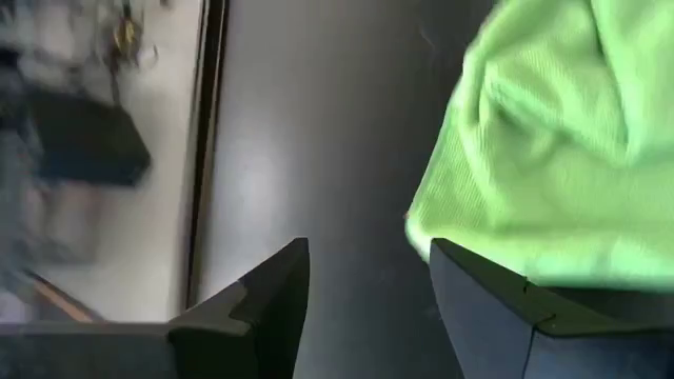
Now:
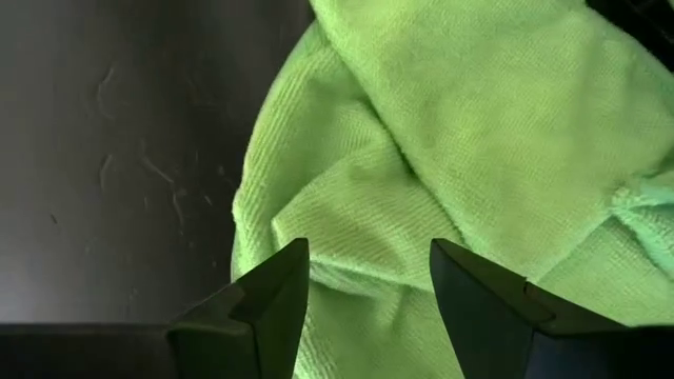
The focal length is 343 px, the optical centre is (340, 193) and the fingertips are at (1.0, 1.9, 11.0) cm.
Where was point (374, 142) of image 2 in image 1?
[576, 24]
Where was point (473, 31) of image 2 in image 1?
out of view
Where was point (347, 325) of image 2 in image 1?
[509, 145]
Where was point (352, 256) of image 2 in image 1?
[529, 91]
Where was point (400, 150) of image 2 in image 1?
[598, 35]
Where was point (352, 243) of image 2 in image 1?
[532, 83]
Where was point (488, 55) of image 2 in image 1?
out of view
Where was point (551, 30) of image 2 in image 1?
out of view
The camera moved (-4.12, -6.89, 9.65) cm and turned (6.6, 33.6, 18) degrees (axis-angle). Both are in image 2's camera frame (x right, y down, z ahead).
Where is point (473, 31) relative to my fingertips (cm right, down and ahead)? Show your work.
Same point in image 1: out of view, so can't triangulate
Depth ≈ 13.8 cm
Right of the camera = (x - centre x) · depth / focal length = (473 - 340) · 13.8 / 343 = 5.4 cm
Down from the camera = (y - centre y) · depth / focal length = (31 - 193) · 13.8 / 343 = -6.5 cm
Offset = (right, down, depth) - fingertips = (5.4, -6.5, 13.8) - (1.0, 1.9, 11.0) = (4.4, -8.4, 2.8) cm
Between the fingers? no
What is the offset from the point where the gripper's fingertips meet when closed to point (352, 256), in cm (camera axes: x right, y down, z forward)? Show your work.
Same point in image 1: (529, 91)
Lens distortion: small
Without the rotation = (529, 91) rotated by (-6.6, -33.6, -18) degrees = (284, 124)
Parallax in y = 124 - 256 = -132 px
Pixels from centre = 124 - 193 = -69 px
Depth = (focal length · move down - pixels from centre · move ahead) / parallax = (343 · (-6.89) - (-69) · 9.65) / (-132) = (-2363.27 - (-665.85)) / (-132) = -1697.42 / (-132) = 12.9 cm
Right of the camera = (x - centre x) · depth / focal length = (352 - 340) · 12.9 / 343 = 0.5 cm
Down from the camera = (y - centre y) · depth / focal length = (256 - 193) · 12.9 / 343 = 2.4 cm
Offset = (right, down, depth) - fingertips = (0.5, 2.4, 12.9) - (1.0, 1.9, 11.0) = (-0.5, 0.5, 1.9) cm
Between the fingers? no
